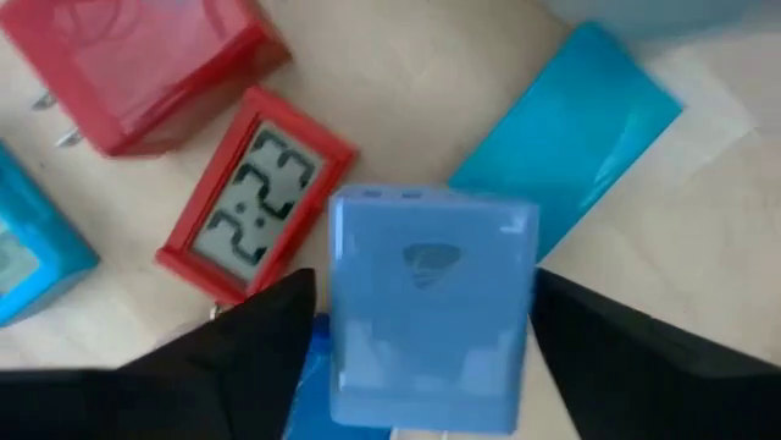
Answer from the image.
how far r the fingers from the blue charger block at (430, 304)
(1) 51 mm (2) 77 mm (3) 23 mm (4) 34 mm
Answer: 3
